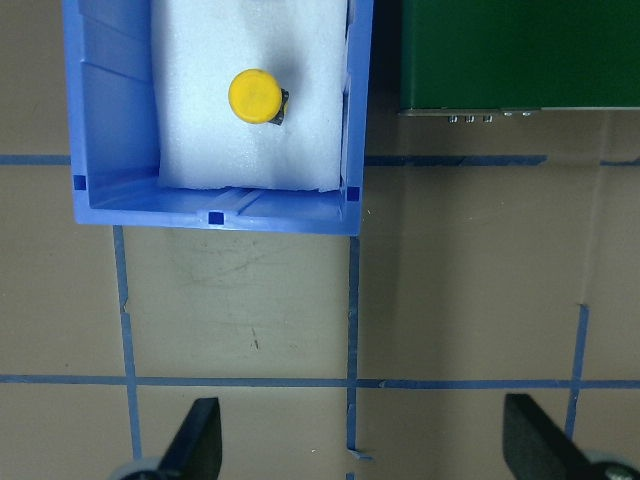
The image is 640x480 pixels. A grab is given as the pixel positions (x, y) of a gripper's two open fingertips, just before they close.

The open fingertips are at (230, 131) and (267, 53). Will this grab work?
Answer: Yes

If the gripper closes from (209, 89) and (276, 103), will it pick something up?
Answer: No

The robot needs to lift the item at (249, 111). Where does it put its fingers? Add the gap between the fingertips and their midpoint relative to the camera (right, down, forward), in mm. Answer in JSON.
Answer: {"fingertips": [[243, 134], [277, 62]], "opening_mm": 60, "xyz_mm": [-54, -110, 366]}

